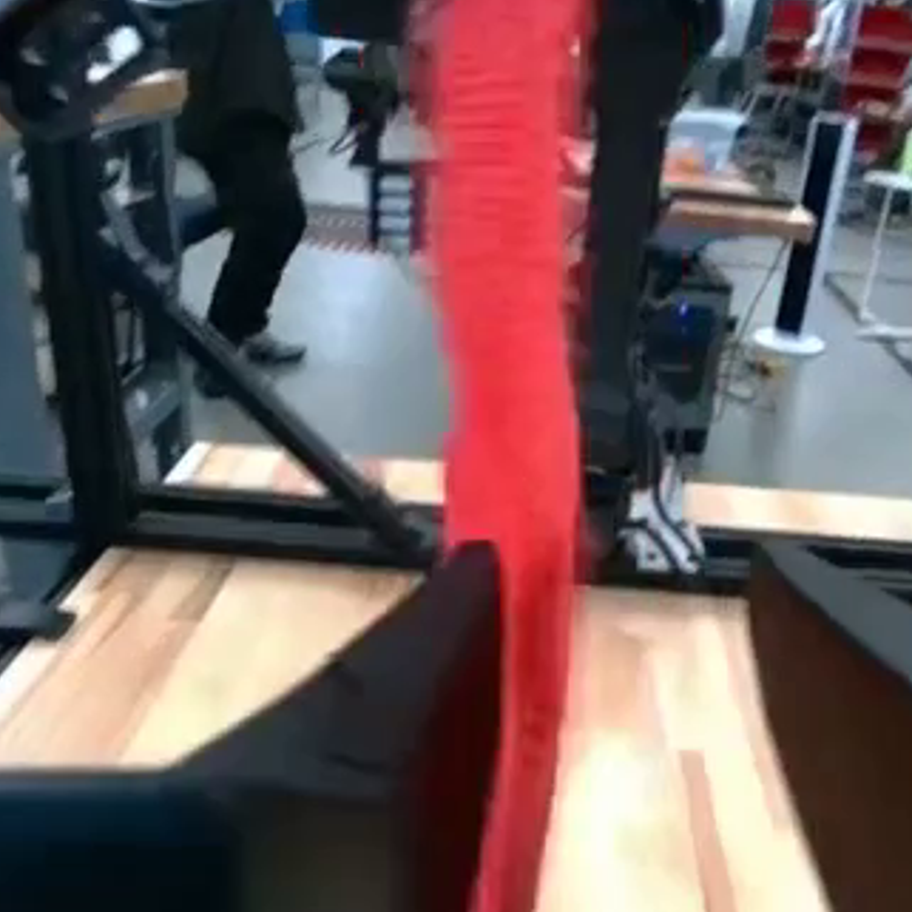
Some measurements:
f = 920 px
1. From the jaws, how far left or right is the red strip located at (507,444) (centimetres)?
1.5 to the left
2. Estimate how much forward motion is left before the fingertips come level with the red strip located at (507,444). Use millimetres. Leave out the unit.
8
